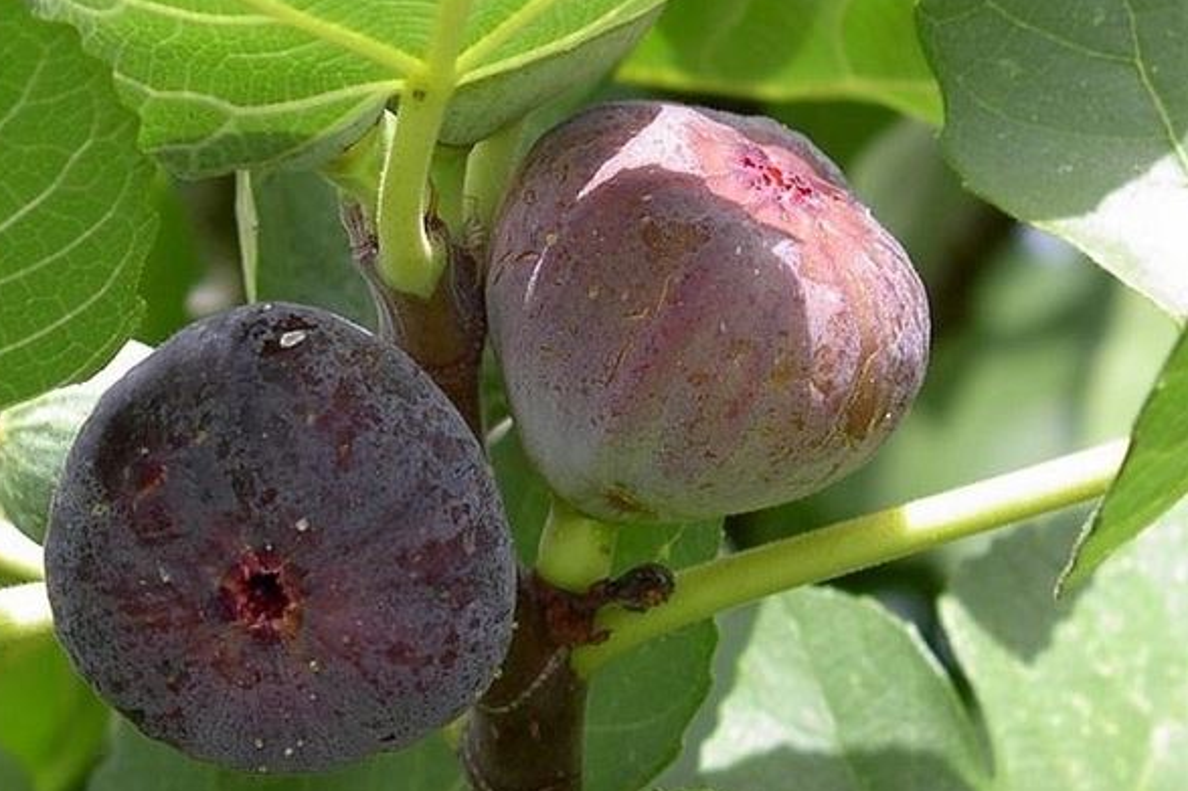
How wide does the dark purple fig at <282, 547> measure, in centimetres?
4.8
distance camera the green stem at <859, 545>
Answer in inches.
17.0
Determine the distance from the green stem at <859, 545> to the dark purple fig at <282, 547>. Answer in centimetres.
8.2
